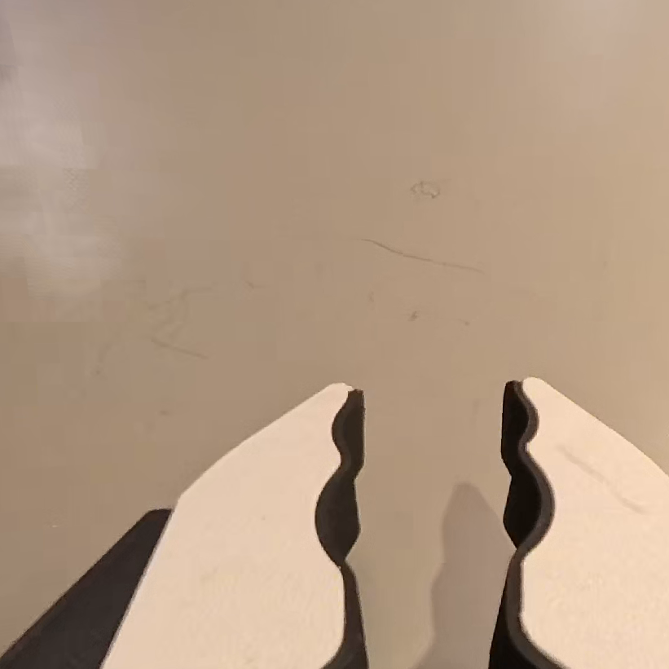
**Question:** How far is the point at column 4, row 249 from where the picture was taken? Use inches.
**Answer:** 10.6 inches, roughly.

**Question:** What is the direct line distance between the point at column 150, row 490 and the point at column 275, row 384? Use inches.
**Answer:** ~1.9 inches

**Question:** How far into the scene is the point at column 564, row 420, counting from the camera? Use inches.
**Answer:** I'd estimate 4.2 inches.

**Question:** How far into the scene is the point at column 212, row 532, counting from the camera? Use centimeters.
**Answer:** About 9.0 centimeters from the camera.

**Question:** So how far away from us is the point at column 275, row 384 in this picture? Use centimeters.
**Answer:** 21.7 centimeters from the camera.

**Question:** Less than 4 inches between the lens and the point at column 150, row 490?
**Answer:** No.

